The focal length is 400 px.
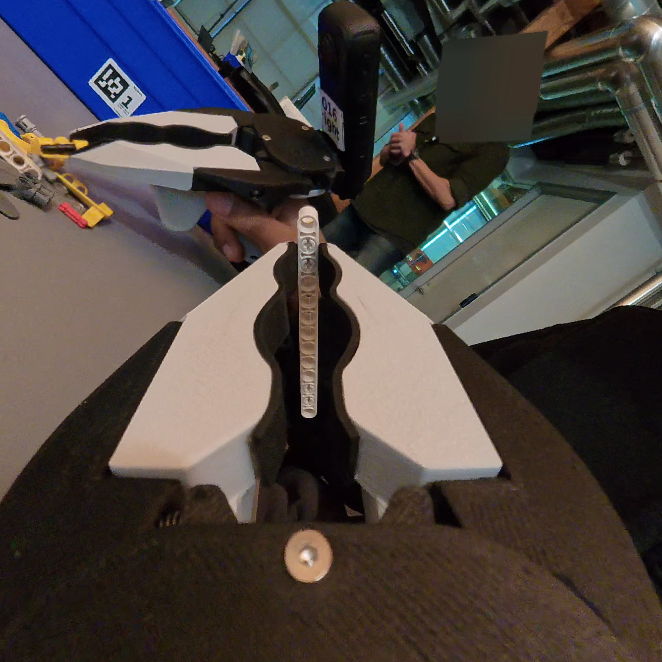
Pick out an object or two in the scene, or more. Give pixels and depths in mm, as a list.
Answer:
- person [420, 168]: 1566 mm
- blue bin [71, 4]: 277 mm

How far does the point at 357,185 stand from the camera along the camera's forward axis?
0.286m

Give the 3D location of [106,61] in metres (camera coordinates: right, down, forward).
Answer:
(-0.188, -0.227, 0.297)

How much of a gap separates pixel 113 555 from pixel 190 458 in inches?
0.66

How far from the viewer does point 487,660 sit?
4.8 cm

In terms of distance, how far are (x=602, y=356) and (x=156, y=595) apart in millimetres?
377

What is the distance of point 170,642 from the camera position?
0.047 metres

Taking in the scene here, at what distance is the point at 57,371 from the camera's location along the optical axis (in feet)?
0.471

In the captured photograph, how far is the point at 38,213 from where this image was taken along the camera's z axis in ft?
0.604

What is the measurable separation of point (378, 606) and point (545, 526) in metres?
0.028

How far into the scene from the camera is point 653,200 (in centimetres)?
272.0

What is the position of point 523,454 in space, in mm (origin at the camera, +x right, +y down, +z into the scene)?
(32, 19, 71)

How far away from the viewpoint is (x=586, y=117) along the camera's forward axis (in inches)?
115.03

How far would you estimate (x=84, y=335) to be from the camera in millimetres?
164
